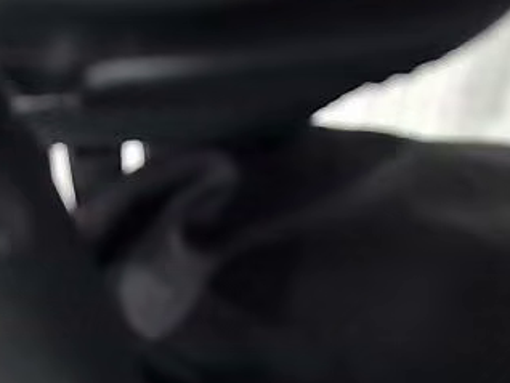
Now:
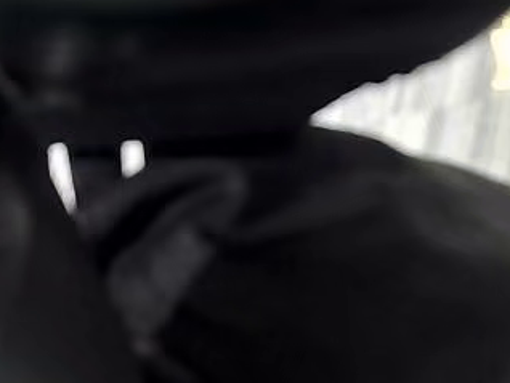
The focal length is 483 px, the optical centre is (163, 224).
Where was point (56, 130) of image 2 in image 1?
on the gripper
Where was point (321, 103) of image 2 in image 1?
on the gripper
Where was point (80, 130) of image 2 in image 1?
on the gripper
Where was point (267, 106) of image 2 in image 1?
on the gripper
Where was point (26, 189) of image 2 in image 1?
on the gripper
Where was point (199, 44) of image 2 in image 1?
on the gripper
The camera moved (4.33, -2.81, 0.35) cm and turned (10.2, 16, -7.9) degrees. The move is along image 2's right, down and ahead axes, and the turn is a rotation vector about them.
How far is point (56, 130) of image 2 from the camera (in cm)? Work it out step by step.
In image 1: it moves with the camera, so can't triangulate
Estimated depth ~ 7.5 cm
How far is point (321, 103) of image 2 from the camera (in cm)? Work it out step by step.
In image 1: it moves with the camera, so can't triangulate
Estimated depth ~ 8.2 cm
